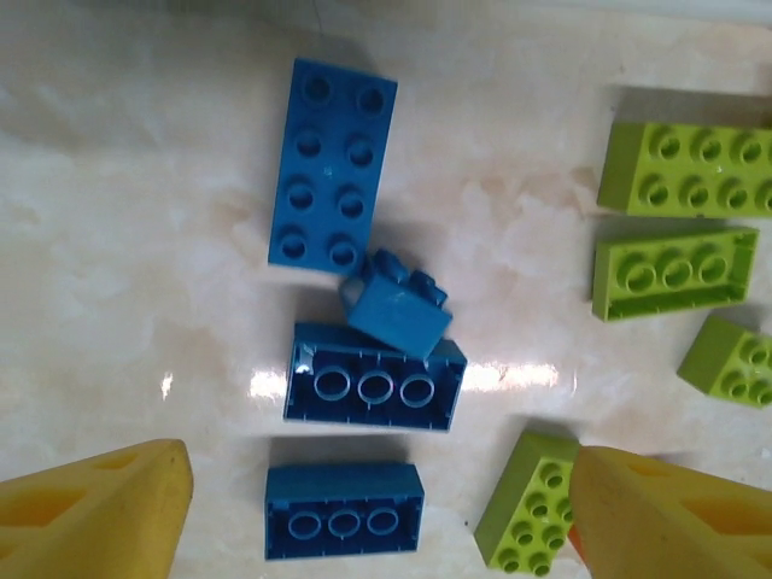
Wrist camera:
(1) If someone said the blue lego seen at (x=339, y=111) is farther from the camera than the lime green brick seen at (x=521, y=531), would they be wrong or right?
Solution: wrong
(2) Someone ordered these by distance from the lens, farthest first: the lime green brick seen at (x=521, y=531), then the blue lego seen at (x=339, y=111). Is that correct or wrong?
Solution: correct
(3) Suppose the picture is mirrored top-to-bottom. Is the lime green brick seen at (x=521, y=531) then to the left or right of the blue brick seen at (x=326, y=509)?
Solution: right
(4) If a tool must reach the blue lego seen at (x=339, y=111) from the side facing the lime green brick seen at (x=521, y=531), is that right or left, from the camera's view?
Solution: right
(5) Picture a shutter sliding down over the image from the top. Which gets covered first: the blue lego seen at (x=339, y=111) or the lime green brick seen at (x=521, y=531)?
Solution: the blue lego
